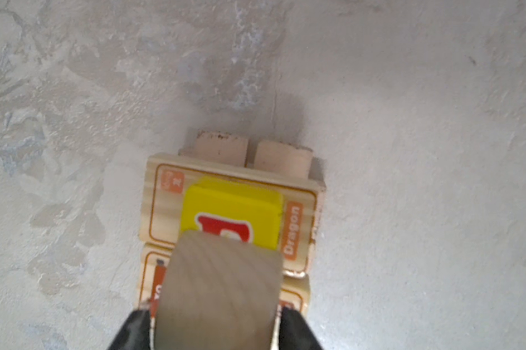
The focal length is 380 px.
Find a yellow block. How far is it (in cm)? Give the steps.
Location: (230, 203)
Edge pixels: (183, 202), (282, 221)
Size in pixels = sqrt((282 - 183)**2 + (221 - 202)**2) = 101 px
True size ~ 2.9 cm
Distance from the camera = focal length * true size / size in pixels = 380 * 2.9 / 101 = 10.9 cm
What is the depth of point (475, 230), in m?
0.179
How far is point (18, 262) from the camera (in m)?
0.231
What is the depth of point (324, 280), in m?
0.194
